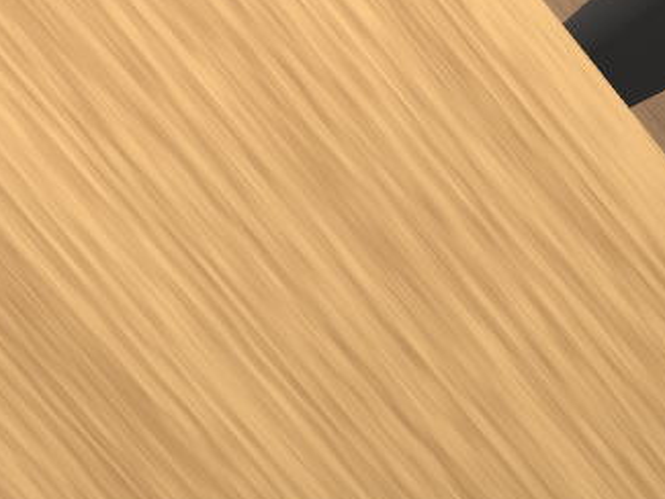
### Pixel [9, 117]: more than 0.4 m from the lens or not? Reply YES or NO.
NO.

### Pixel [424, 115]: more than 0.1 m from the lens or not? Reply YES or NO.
YES.

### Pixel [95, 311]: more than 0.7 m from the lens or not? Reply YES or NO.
NO.

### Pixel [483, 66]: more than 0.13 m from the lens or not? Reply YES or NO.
YES.

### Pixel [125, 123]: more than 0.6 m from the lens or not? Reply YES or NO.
NO.

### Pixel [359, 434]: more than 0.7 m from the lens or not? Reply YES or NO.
NO.

